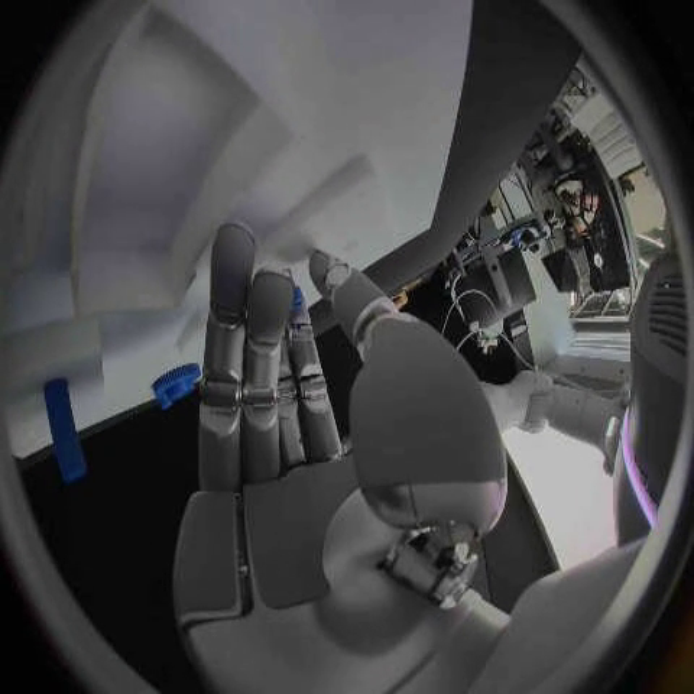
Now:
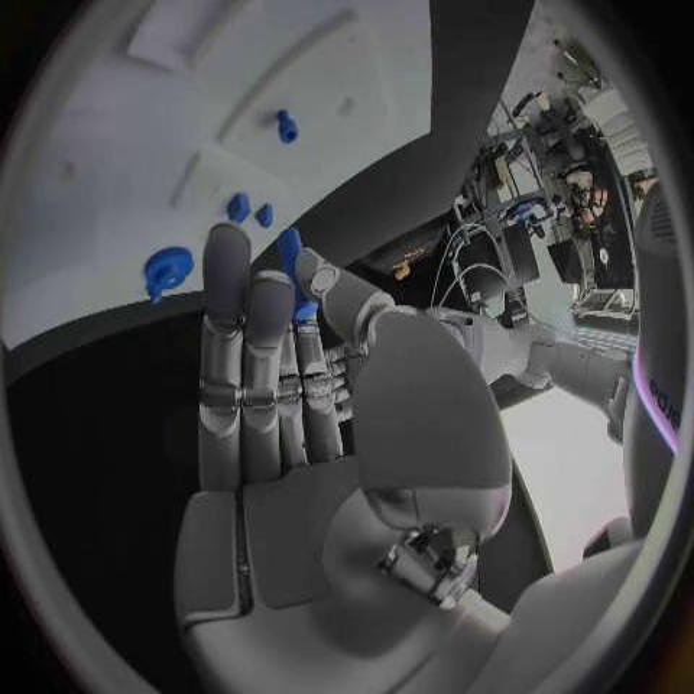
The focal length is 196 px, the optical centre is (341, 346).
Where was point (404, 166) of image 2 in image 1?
[405, 251]
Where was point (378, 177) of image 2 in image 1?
[379, 265]
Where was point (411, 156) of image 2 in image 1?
[413, 244]
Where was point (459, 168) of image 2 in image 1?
[458, 234]
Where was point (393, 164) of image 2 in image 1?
[395, 253]
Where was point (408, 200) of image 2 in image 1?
[408, 267]
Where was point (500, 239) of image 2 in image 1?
[496, 267]
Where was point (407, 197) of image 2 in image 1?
[406, 266]
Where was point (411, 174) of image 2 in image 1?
[412, 253]
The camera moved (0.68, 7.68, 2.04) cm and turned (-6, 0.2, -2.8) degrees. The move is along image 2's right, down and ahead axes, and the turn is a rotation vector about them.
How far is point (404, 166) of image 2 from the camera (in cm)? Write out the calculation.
Same point in image 1: (405, 251)
Lens distortion: too large to triangulate
Depth by eye: about 23.1 cm
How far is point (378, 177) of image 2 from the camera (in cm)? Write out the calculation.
Same point in image 1: (379, 265)
Lens distortion: too large to triangulate
Depth by eye: about 23.8 cm
